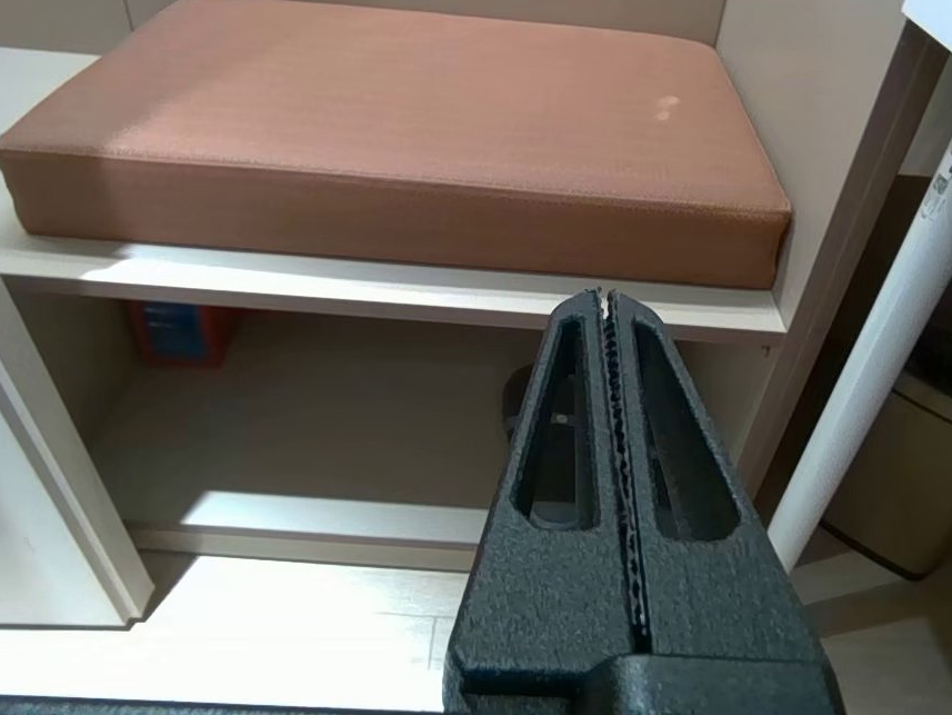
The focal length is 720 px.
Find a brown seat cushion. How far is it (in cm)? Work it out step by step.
Location: (286, 126)
Edges: (34, 108), (769, 163)
Apparent span = sqrt((769 - 34)**2 + (163 - 108)**2) = 737 px
True span ~ 65.9 cm
Depth = focal length * true span / apparent span = 720 * 65.9 / 737 = 64.4 cm
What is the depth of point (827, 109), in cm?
56.4
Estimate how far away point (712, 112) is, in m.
0.739
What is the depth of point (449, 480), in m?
0.911
